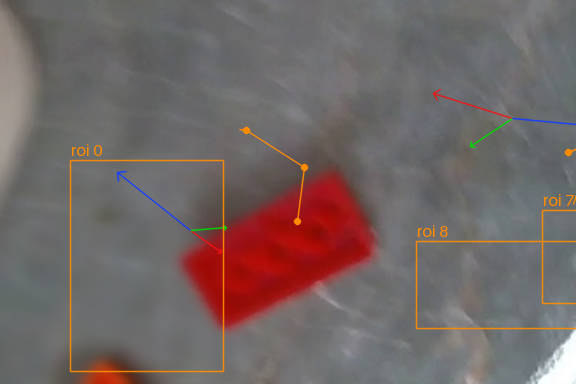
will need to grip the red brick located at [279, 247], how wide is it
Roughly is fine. 3 centimetres
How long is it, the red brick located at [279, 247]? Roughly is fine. 7 centimetres
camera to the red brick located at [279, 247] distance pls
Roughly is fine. 24 centimetres
